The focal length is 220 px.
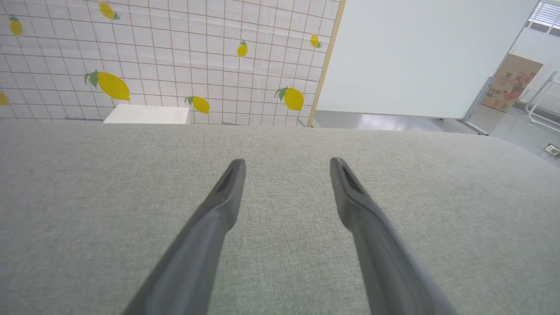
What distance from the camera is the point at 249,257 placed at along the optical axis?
0.459 feet

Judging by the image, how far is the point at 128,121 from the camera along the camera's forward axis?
609mm

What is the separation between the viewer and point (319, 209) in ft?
0.603

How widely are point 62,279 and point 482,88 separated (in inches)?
68.25

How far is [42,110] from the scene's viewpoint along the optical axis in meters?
0.628

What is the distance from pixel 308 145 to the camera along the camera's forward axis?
0.910 feet

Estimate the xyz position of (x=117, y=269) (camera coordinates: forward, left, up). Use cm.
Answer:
(12.1, 9.4, -7.0)

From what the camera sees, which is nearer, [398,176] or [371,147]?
[398,176]

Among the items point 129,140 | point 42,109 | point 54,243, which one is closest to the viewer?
point 54,243

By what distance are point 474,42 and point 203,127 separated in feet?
4.507

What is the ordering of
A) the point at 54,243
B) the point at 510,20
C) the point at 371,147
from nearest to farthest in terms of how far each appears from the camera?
the point at 54,243, the point at 371,147, the point at 510,20

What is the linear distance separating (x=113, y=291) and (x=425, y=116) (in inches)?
57.89

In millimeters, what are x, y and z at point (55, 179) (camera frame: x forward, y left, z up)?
(167, 180, -24)

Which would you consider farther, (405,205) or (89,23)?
(89,23)

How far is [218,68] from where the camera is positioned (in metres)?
0.672

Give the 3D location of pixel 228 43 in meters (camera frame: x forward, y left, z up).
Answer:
(0.635, 0.147, 0.315)

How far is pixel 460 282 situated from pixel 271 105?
2.304 ft

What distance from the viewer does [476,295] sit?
14.1 centimetres

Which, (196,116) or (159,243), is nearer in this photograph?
(159,243)

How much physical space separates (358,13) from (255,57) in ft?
1.543

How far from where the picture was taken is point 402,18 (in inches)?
33.96

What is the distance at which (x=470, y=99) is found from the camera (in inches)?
47.82

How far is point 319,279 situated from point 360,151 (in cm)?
19.0
